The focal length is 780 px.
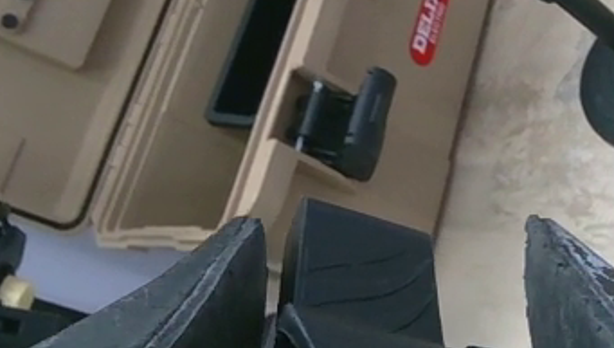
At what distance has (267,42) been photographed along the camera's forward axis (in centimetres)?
72.0

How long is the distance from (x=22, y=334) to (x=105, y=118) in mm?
392

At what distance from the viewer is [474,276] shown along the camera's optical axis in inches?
21.18

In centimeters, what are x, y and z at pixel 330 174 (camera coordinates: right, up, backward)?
(1.6, 0.0, -49.3)

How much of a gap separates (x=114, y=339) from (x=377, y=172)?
456 mm

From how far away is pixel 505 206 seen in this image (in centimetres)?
53.8

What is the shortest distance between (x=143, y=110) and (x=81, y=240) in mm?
171

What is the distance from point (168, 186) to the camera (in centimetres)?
67.6

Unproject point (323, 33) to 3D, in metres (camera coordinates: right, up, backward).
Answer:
(0.011, 0.089, -0.494)

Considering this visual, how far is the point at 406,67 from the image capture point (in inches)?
22.21

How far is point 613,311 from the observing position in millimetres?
94

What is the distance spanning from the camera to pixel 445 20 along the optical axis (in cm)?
59.2

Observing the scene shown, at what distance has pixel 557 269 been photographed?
0.118 metres

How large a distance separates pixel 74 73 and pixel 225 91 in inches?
5.14

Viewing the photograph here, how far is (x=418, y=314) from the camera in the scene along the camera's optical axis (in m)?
0.144

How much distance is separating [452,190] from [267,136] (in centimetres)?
17.6

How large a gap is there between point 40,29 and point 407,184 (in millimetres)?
339

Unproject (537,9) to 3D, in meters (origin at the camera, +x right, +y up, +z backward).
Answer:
(0.180, 0.128, -0.588)
